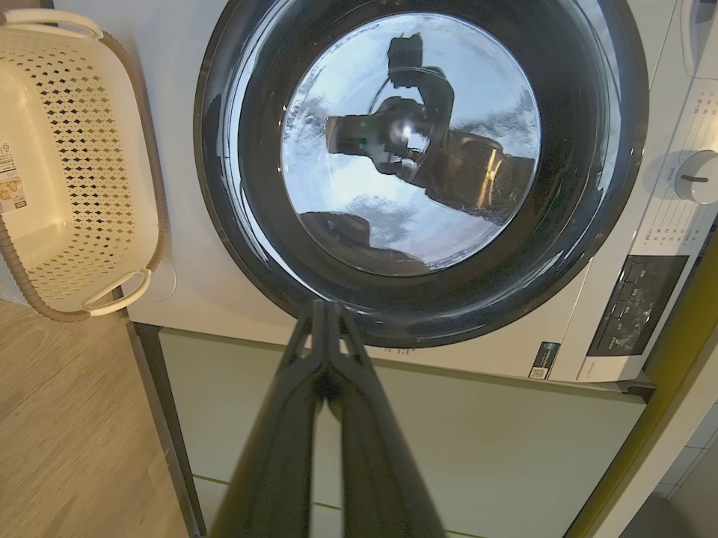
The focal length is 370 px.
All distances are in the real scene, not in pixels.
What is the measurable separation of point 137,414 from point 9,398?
0.990 feet

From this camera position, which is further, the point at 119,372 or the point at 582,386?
the point at 119,372

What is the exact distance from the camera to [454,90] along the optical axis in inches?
16.39

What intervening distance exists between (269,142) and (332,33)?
141mm

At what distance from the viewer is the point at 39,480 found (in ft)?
1.589

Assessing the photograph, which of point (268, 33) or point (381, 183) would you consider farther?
point (381, 183)

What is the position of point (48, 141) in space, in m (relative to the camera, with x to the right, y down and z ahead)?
(-0.413, -0.170, 0.445)

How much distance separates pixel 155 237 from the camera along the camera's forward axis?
49.8cm

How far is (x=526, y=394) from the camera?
54.6cm

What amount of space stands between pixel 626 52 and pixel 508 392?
43.0 cm

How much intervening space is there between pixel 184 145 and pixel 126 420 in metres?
0.546

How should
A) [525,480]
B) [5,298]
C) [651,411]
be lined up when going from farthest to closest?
[525,480], [651,411], [5,298]

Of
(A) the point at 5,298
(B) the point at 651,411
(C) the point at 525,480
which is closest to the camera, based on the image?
(A) the point at 5,298

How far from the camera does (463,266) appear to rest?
0.484 metres

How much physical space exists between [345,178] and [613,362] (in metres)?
0.431

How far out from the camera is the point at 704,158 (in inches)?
15.65

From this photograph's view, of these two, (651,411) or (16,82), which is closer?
(16,82)

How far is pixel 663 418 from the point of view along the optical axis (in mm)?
512

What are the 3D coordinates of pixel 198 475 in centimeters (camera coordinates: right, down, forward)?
(-35.2, 45.6, 78.7)

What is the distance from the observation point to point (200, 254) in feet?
1.737

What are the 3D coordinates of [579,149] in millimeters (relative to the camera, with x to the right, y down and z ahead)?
(227, -123, 394)

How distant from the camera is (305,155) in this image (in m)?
0.468

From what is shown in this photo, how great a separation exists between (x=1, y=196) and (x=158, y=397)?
1.596ft
